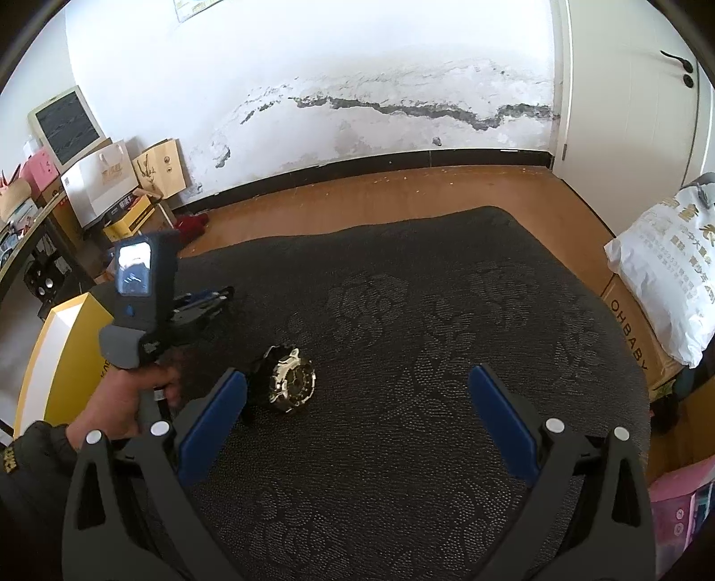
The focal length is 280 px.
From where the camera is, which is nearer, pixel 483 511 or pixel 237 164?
pixel 483 511

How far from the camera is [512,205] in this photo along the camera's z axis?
1105 mm

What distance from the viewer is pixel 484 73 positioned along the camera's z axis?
96.7 centimetres

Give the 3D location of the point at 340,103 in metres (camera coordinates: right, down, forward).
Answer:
(-0.103, -0.965, 1.149)

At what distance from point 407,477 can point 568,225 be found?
1304mm

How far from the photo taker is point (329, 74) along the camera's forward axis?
1.023m

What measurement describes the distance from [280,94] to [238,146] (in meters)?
0.395

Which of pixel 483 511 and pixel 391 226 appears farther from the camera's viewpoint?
pixel 391 226

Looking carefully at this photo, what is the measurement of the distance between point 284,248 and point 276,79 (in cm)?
122.3

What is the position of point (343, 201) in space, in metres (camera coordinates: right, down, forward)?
(-0.084, -0.453, 1.307)

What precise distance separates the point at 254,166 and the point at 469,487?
1.673m

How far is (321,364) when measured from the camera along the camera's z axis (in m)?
0.265

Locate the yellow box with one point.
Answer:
(67, 358)

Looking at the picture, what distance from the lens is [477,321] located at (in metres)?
0.266

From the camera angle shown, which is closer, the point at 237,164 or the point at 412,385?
the point at 412,385

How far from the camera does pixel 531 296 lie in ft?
0.890

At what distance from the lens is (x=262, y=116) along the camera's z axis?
1169 millimetres

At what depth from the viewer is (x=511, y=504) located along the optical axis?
5.74 inches

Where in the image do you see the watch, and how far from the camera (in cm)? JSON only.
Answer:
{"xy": [293, 380], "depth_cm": 22.3}
